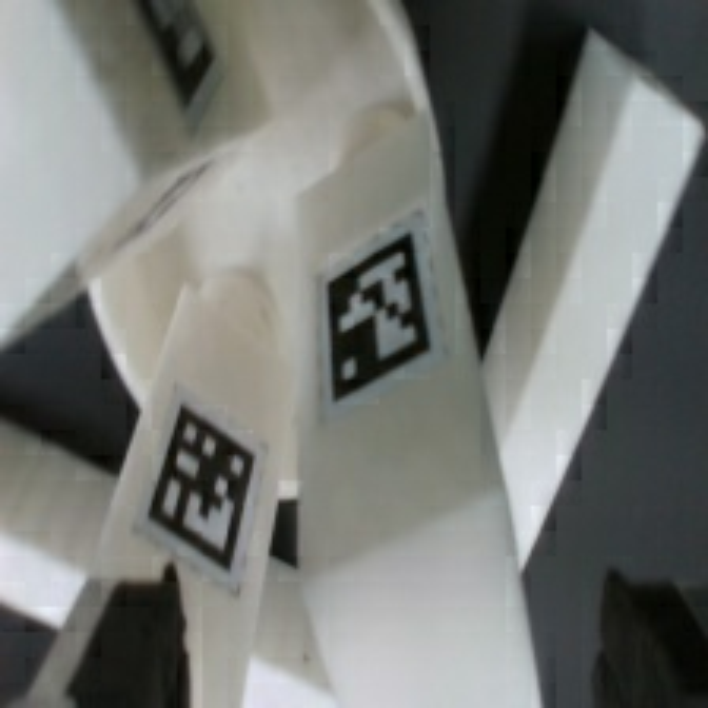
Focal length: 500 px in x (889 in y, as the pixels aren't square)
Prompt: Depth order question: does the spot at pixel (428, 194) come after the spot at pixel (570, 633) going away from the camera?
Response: No

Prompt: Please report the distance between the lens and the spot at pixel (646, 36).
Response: About 14.8 cm

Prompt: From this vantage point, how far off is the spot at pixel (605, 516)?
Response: About 20.3 cm

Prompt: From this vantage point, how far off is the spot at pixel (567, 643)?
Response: About 22.5 cm

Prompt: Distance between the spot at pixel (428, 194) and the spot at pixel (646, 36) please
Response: About 8.7 cm

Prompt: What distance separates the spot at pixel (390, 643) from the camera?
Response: About 8.6 cm

